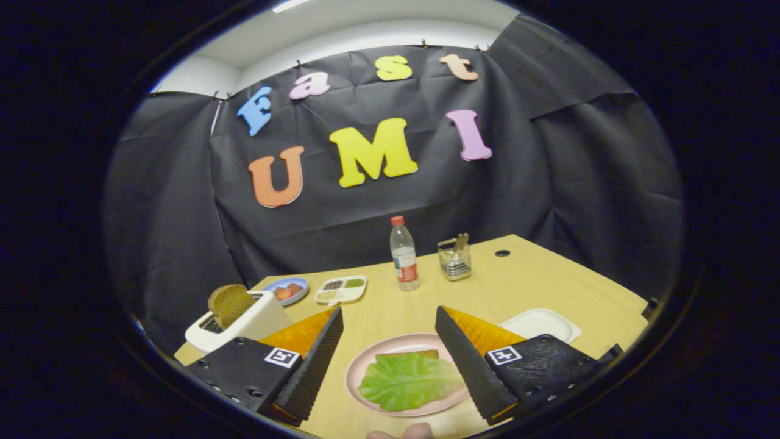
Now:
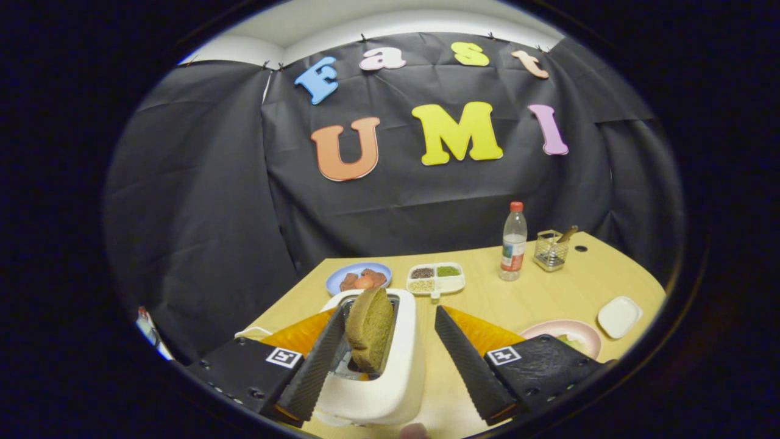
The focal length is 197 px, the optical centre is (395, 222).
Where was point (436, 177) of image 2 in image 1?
[354, 197]
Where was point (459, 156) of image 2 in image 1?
[374, 175]
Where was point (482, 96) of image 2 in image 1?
[398, 111]
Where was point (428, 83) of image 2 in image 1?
[347, 106]
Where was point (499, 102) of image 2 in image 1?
[416, 115]
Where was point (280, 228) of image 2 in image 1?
[230, 251]
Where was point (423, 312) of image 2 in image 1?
hidden
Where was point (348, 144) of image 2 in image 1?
[278, 173]
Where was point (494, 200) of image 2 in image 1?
[411, 214]
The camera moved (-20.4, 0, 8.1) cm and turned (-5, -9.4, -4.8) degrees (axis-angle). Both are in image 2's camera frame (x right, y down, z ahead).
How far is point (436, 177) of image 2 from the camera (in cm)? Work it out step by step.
Same point in image 1: (354, 197)
Lens distortion: too large to triangulate
Estimated depth ≈ 77.0 cm
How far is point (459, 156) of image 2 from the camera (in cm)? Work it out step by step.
Same point in image 1: (374, 175)
Lens distortion: too large to triangulate
Estimated depth ≈ 73.9 cm
